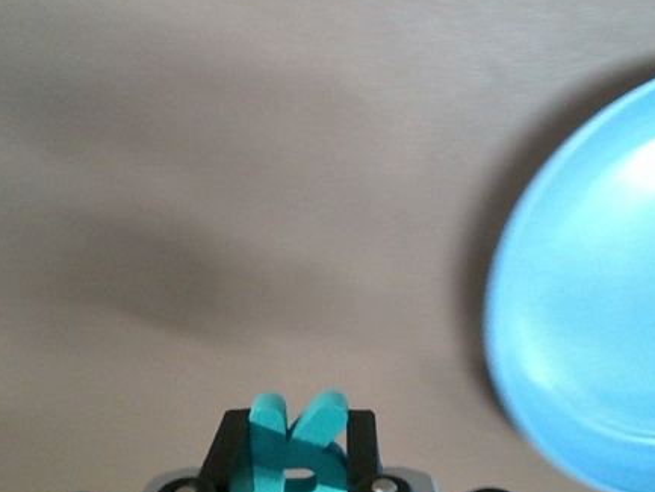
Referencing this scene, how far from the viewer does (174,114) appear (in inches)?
9.24

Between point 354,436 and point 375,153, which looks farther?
point 375,153

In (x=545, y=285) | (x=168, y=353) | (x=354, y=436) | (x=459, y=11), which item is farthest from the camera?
(x=168, y=353)

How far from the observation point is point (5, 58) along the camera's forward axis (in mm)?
228

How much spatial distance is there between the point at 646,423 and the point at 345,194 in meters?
0.17

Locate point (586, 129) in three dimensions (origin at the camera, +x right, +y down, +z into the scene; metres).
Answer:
(0.095, -0.043, 0.210)

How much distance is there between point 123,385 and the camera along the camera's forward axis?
0.27 metres

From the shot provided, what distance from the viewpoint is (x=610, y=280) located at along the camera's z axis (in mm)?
248

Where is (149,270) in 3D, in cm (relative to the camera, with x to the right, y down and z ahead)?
(-7.7, 1.0, 25.5)

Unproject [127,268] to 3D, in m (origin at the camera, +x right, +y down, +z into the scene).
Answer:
(-0.086, 0.010, 0.255)

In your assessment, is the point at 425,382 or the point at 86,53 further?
the point at 425,382

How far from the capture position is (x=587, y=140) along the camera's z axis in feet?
0.71

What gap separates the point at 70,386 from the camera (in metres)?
0.27

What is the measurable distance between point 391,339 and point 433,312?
0.074 ft

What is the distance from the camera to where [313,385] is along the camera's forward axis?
0.27 meters

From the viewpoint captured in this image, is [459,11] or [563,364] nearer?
[459,11]

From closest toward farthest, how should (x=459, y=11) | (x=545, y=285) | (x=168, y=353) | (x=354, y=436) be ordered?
(x=354, y=436), (x=459, y=11), (x=545, y=285), (x=168, y=353)

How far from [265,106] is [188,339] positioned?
0.359 ft

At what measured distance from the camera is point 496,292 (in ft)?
0.76

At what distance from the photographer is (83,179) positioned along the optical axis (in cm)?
24.3

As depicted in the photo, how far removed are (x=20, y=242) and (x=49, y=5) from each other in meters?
0.10

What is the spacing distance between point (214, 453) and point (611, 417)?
203mm

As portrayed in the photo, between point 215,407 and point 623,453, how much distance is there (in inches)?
7.40
